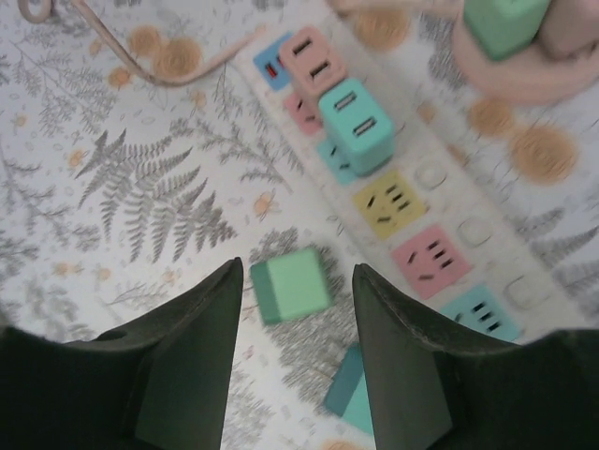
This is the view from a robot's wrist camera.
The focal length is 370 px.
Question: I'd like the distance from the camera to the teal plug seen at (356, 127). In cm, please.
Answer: 19.1 centimeters

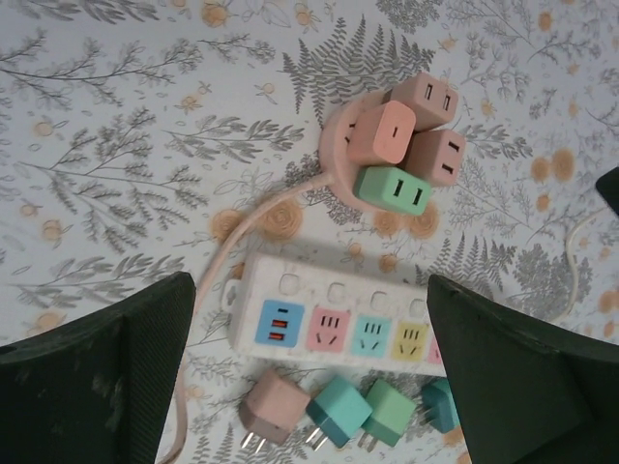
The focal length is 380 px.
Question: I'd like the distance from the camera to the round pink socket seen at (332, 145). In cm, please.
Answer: 30.2 centimeters

